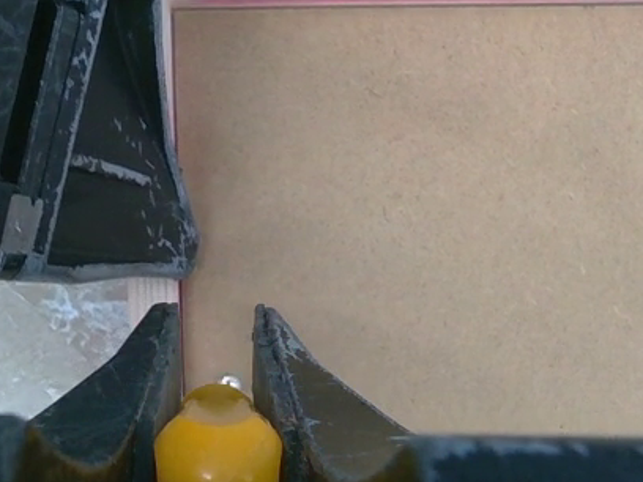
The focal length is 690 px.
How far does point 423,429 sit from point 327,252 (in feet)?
0.198

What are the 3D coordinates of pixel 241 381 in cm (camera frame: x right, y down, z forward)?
(-2.4, 4.2, 20.5)

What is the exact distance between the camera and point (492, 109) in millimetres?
215

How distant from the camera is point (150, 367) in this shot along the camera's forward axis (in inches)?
3.96

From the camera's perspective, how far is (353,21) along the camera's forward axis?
0.678 ft

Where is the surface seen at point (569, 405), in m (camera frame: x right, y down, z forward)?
(0.074, 0.050, 0.221)

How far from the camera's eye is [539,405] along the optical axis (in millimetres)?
220

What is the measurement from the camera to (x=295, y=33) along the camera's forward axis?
0.668 ft

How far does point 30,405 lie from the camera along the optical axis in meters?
0.205

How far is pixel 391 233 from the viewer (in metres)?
0.211

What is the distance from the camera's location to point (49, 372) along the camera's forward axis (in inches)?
8.10

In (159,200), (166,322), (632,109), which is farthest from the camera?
(632,109)

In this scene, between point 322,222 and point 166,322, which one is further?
point 322,222

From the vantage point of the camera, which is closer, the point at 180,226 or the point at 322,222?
the point at 180,226

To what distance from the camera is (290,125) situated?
0.670ft

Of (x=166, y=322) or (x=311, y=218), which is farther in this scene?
(x=311, y=218)

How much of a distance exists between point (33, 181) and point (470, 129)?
0.141 m

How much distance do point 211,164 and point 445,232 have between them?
2.88 inches

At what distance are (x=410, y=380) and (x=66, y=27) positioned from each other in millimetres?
146

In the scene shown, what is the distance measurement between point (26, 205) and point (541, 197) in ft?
0.523

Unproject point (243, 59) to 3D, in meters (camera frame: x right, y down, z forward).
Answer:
(-0.024, -0.055, 0.201)

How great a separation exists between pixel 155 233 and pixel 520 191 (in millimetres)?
113

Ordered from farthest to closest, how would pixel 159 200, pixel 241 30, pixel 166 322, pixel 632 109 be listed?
pixel 632 109 → pixel 241 30 → pixel 159 200 → pixel 166 322
